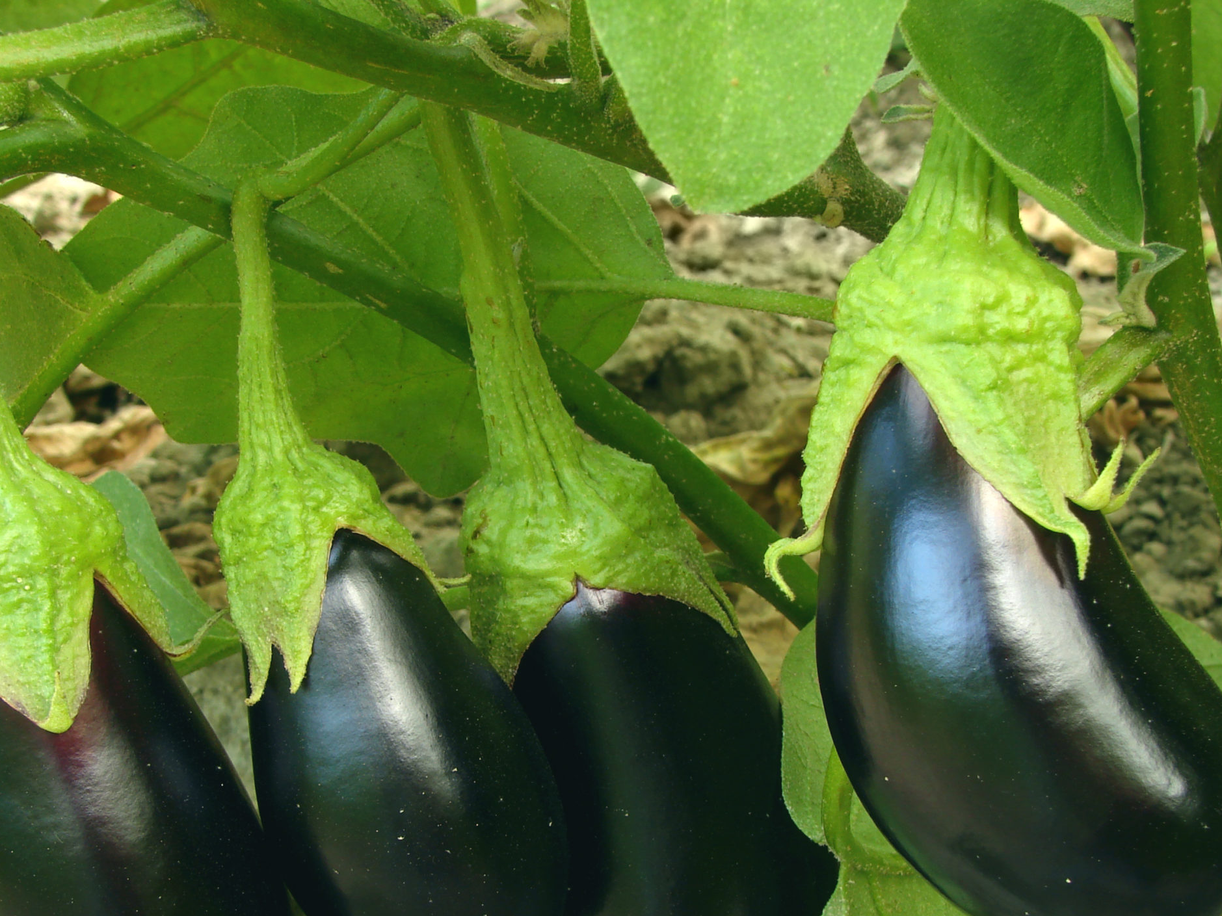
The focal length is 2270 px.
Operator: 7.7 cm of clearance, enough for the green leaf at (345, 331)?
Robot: Nope
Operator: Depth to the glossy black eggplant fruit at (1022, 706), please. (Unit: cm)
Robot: About 42.5 cm
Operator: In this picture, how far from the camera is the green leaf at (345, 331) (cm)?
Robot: About 61.1 cm
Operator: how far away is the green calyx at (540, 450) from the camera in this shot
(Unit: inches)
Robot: About 20.0 in
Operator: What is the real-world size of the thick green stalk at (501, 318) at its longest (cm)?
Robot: About 8.8 cm
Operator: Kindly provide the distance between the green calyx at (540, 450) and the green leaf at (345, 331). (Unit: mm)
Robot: About 123 mm
